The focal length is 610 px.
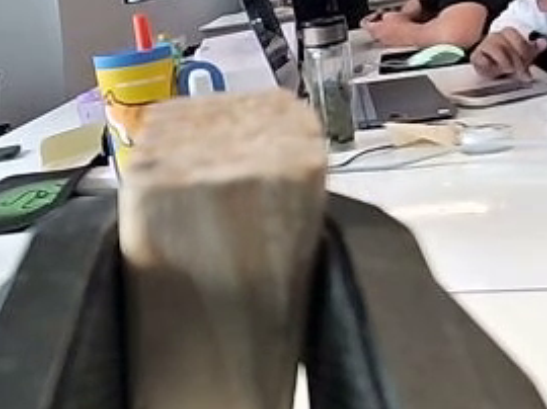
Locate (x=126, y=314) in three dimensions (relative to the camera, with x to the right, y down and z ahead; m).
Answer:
(-0.018, 0.014, 0.076)

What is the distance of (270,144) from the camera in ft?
0.252

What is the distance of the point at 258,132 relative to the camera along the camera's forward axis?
80 mm

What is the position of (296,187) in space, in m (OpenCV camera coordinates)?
(0.003, -0.002, 0.073)

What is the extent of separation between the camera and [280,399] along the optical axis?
0.083m

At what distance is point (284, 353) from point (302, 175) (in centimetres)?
2.4

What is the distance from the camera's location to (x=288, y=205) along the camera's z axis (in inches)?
2.89

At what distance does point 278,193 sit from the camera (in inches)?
2.86

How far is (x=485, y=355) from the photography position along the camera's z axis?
63mm

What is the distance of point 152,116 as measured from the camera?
0.287ft

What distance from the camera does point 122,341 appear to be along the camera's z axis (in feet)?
0.252

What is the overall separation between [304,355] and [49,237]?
1.46 inches

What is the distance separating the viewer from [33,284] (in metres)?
0.065

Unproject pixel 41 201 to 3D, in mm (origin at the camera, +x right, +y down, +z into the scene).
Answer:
(-333, -4, 853)
